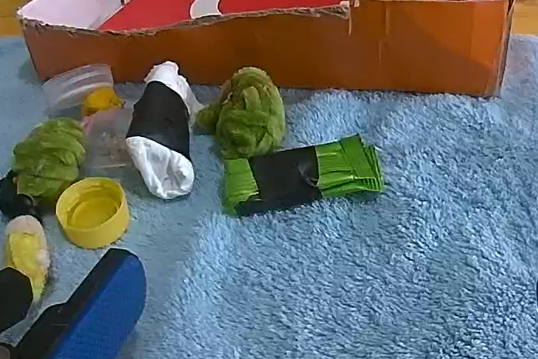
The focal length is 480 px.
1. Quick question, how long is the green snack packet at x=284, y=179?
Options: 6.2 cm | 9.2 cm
6.2 cm
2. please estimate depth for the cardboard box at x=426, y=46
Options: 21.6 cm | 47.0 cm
21.6 cm
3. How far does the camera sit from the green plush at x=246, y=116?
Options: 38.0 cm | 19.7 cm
19.7 cm
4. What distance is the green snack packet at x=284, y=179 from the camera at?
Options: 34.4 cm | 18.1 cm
18.1 cm
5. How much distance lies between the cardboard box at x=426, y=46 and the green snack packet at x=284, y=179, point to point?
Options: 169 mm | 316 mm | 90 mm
90 mm
